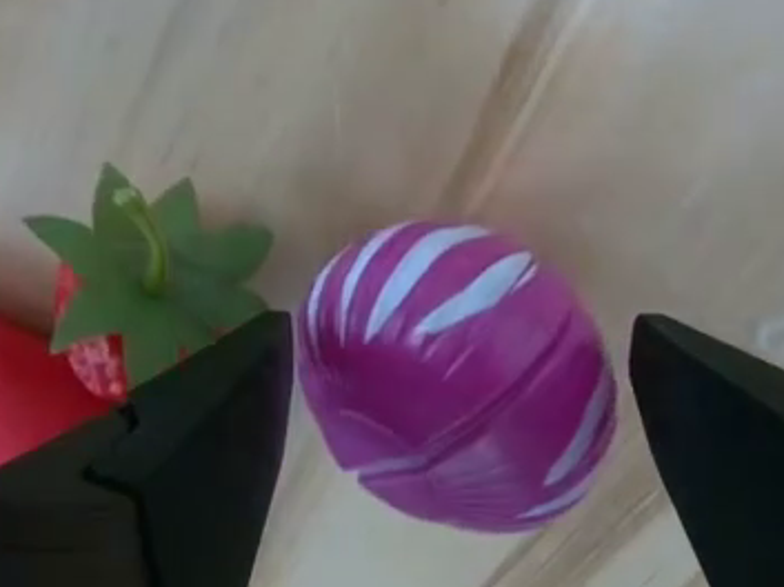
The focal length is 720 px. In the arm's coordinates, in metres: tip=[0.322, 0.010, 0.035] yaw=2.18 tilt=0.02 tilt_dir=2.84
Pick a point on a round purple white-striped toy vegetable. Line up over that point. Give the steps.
Round purple white-striped toy vegetable: at (449, 372)
Spot straight below the gripper: (465, 343)
Error right in the image: about -0.003 m
Error up in the image: about -0.002 m
Image right, in the arm's axes = (cos(yaw), sin(yaw)) = (cos(2.18), sin(2.18)) = (-0.572, 0.820)
Image up, in the arm's axes = (-sin(yaw), cos(yaw)) = (-0.820, -0.572)
Move = error right * image right + error up * image up = -0.003 * (-0.572, 0.820) + (-0.002) * (-0.820, -0.572) = (0.003, -0.001) m
New position = tip + move = (0.322, 0.010) + (0.003, -0.001) = (0.325, 0.009) m
Length of the move = sqrt(0.003^2 + (-0.001)^2) = 0.003 m
Lined up already (within 0.02 m)? 0.003 < 0.02, so yes
